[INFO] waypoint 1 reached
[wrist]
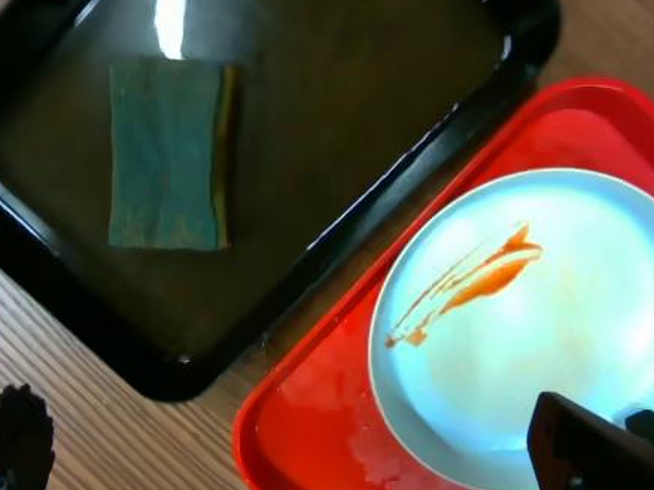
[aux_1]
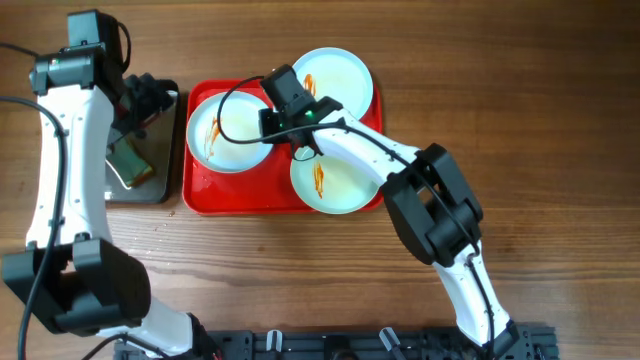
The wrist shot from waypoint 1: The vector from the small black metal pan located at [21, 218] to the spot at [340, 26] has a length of 7.7 inches.
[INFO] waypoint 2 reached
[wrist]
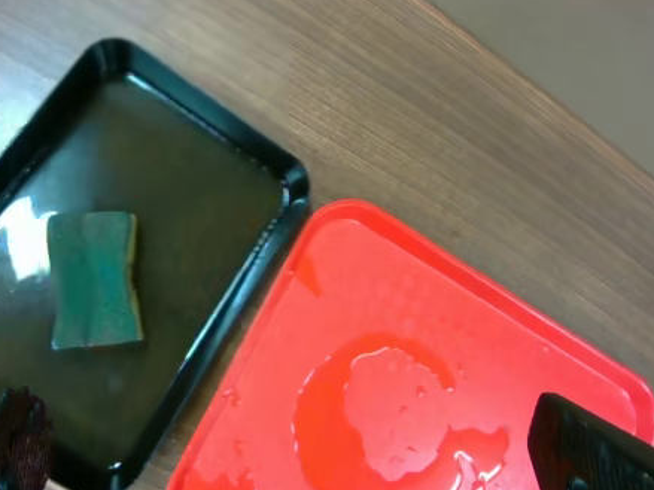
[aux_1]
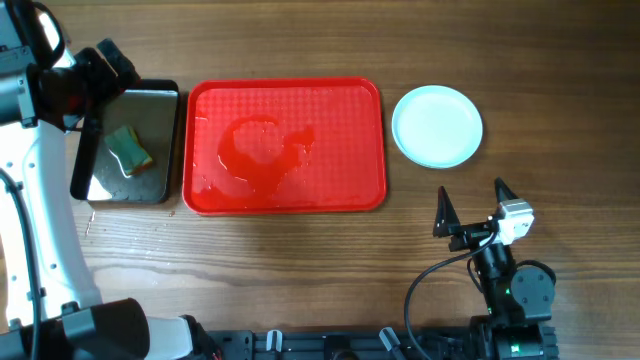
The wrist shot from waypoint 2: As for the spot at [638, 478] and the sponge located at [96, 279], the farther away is the sponge located at [96, 279].
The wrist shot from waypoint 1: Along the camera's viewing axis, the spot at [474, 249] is 10.8 inches out.
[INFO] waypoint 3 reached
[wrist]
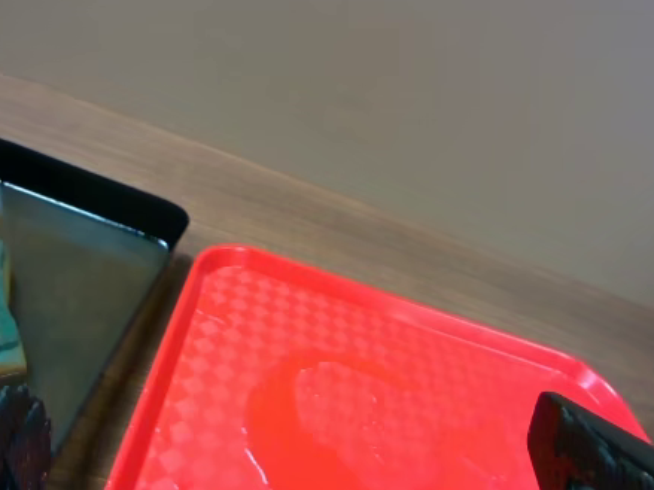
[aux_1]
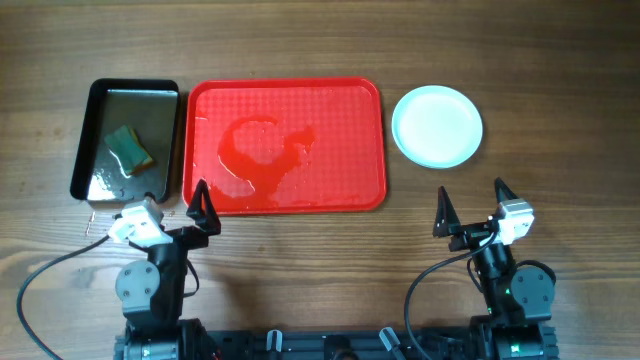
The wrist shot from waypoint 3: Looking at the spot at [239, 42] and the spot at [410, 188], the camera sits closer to the spot at [239, 42].
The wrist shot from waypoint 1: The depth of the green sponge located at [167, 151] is 9.1 inches.
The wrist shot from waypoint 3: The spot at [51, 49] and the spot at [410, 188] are 18.1 inches apart.
